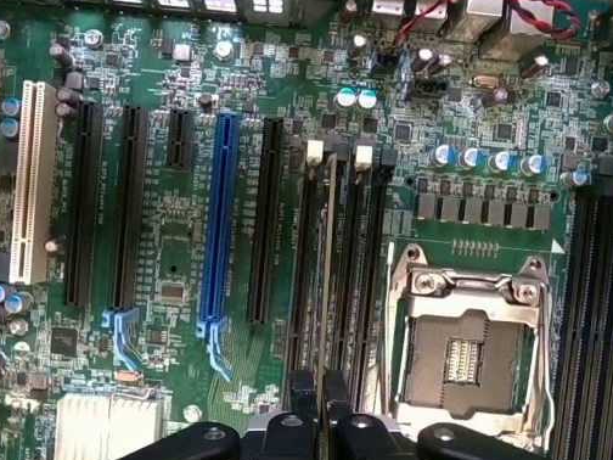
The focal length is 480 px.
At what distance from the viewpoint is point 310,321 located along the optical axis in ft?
0.70

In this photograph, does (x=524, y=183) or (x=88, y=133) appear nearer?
(x=88, y=133)

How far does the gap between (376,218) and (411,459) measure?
0.442 ft

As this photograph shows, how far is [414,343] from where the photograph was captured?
217mm

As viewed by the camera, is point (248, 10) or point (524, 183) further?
point (524, 183)

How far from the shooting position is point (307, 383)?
0.14 metres

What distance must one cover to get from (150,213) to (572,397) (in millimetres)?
211

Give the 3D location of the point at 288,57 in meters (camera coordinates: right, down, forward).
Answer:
(-0.008, -0.077, 0.217)

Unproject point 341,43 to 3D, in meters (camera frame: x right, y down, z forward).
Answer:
(0.015, -0.083, 0.218)

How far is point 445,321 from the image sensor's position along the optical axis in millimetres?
218

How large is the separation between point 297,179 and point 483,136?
0.09 meters

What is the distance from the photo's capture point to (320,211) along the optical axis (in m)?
0.21

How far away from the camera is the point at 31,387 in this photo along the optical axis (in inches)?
8.16

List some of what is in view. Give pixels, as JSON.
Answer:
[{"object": "ram", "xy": [329, 254]}]

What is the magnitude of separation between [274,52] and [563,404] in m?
0.21

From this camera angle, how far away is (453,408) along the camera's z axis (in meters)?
0.22

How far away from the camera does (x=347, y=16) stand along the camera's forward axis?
212 mm
